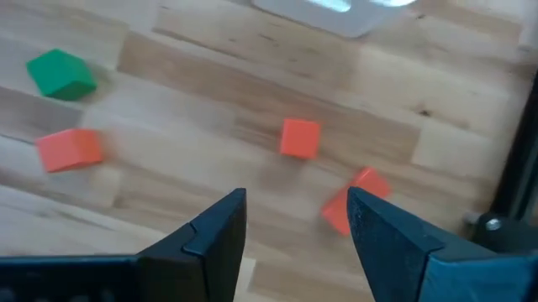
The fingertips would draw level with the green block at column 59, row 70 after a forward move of 5.2 in.
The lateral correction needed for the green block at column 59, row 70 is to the left.
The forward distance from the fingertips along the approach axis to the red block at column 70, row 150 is 4.4 in.
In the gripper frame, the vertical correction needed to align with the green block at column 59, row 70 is 1.6 in up.
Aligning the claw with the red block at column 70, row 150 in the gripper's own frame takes 7.0 in left and 0.9 in down.
